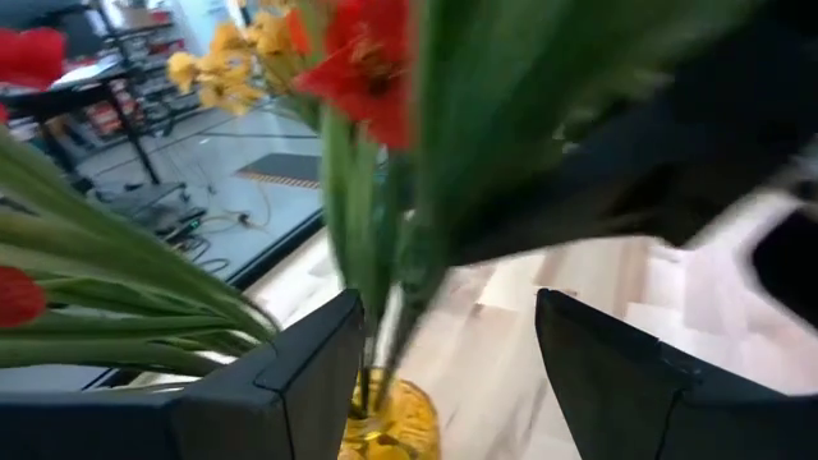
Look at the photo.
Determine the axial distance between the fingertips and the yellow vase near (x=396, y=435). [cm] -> About 6.6 cm
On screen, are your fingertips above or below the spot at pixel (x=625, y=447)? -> Above
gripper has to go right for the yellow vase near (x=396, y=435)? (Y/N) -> N
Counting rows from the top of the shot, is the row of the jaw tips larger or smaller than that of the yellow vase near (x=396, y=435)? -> Smaller
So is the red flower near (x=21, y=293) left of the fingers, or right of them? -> Left
